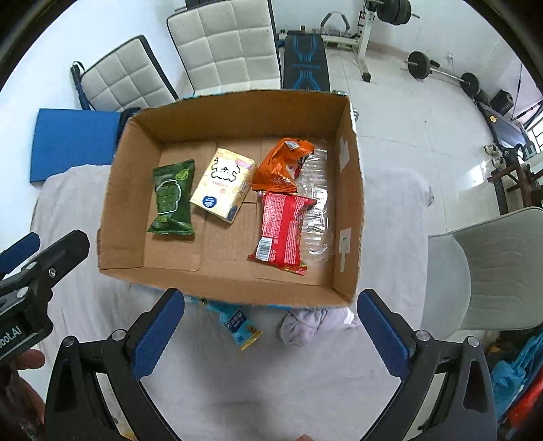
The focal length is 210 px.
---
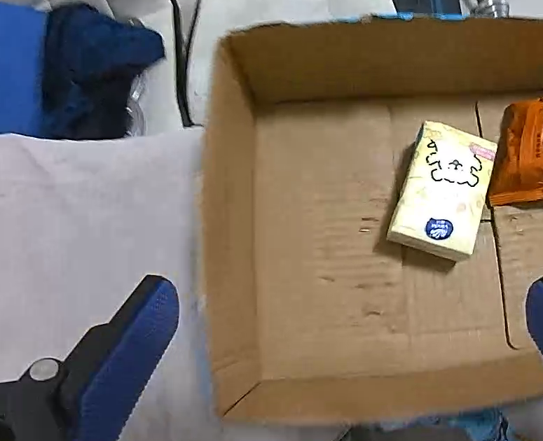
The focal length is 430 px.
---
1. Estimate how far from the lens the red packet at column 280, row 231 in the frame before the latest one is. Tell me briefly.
27.3 cm.
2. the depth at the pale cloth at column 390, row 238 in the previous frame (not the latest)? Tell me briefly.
Looks like 29.2 cm.
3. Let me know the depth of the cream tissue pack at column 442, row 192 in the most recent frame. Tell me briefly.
Looks like 29.5 cm.
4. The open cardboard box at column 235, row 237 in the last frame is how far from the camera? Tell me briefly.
About 30.9 cm from the camera.
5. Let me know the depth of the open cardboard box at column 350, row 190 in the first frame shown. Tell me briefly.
Looks like 23.5 cm.
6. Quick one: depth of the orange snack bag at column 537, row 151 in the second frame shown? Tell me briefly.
27.8 cm.
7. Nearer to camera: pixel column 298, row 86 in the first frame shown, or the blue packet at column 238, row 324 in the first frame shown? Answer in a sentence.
It looks like the blue packet at column 238, row 324 in the first frame shown is nearer.
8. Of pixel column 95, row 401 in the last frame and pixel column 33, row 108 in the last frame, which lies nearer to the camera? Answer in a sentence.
It looks like pixel column 95, row 401 in the last frame is nearer.
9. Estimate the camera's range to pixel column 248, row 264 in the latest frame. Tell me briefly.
Maybe 33.3 cm.
